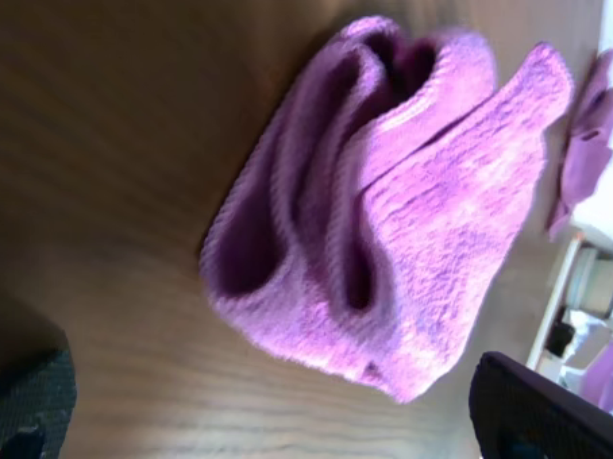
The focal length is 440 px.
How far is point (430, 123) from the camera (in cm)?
12.7
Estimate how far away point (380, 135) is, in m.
0.116
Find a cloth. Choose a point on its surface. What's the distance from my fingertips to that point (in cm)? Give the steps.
Where the fingertips would meet: at (262, 372), depth ~ 9.5 cm
Cloth: at (601, 103), depth ~ 55.8 cm
Ahead = object depth - fingertip depth = 55.8 - 9.5 = 46.3 cm
Right of the fingertips ~ 43.2 cm
Down from the fingertips ~ -18.0 cm
Straight-line distance = sqrt(ahead**2 + right**2 + down**2) = sqrt(46.3**2 + 43.2**2 + (-18.0)**2) = 65.8 cm
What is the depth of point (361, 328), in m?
0.112
